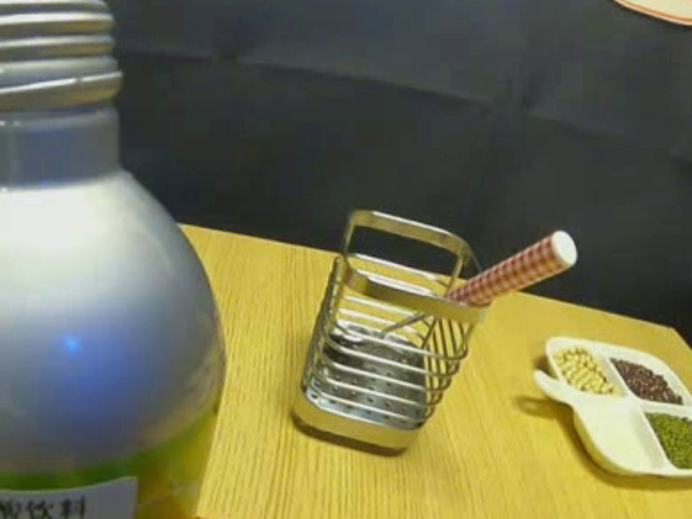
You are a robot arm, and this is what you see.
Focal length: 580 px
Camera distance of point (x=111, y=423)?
About 0.069 metres from the camera.
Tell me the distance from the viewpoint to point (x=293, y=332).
About 0.359 metres.
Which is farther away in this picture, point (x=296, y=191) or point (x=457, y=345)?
It would be point (x=296, y=191).
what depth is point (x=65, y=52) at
Roughly 0.069 metres.
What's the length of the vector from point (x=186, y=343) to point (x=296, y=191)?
Best guess: 0.560 metres.
